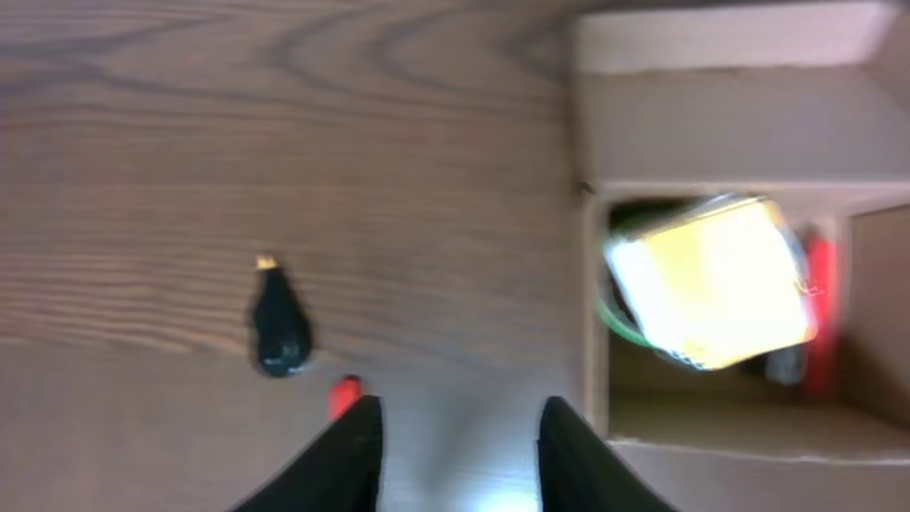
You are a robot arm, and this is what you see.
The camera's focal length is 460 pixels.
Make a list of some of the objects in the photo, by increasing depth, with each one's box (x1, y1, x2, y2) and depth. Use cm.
cardboard box: [574, 1, 910, 465], 29.2 cm
red cylindrical object: [802, 235, 839, 400], 31.9 cm
small black bottle: [252, 256, 313, 378], 36.1 cm

